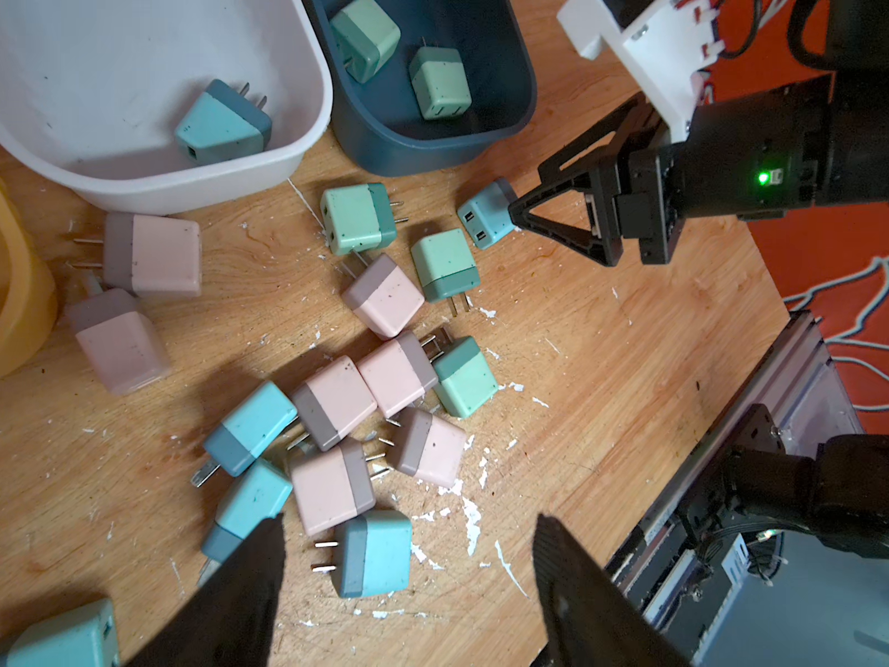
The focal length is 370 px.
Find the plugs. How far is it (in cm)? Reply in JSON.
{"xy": [333, 401], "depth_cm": 23.5}
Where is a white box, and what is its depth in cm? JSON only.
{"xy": [189, 190], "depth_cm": 19.9}
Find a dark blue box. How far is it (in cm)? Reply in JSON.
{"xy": [443, 155], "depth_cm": 27.3}
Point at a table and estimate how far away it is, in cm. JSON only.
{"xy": [615, 357], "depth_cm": 37.5}
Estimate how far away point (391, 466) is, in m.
0.27
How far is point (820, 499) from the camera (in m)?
0.33
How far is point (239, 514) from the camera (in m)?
0.19
